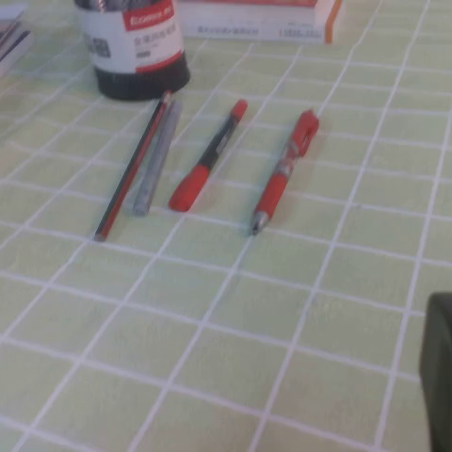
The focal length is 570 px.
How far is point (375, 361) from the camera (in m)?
0.270
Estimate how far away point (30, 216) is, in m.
0.371
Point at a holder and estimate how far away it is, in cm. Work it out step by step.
Position in the image: (133, 52)
Opposite edges: (90, 54), (182, 36)
Size in the image = √((182 - 90)² + (54 - 36)²) = 94 px
True size ≈ 7.7 cm
Distance = focal length × true size / size in the image = 570 × 7.7 / 94 = 46.7 cm
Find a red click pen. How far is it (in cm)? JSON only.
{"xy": [283, 173], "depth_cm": 37.1}
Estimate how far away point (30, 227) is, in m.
0.363
